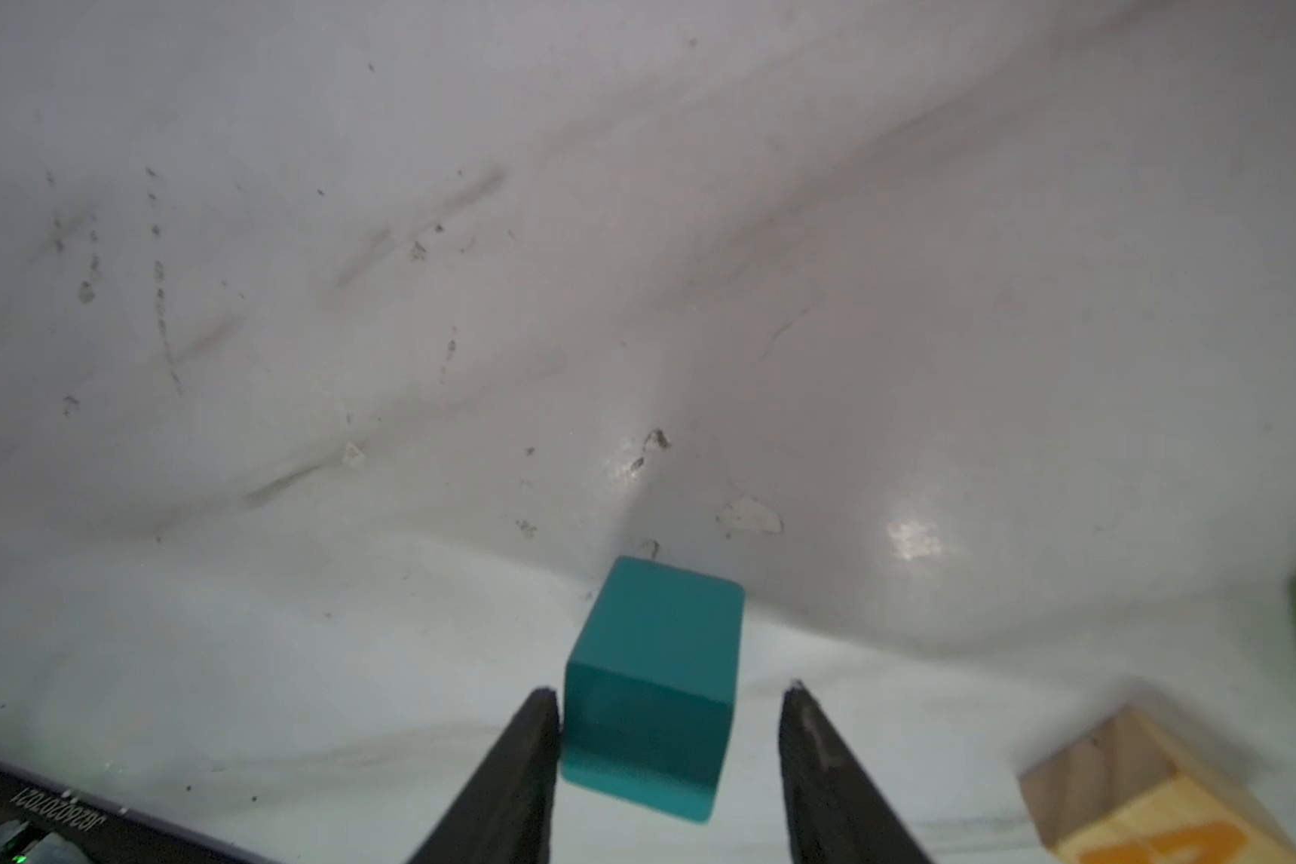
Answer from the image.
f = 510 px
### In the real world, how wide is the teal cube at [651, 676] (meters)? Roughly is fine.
0.03

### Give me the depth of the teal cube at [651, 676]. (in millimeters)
86

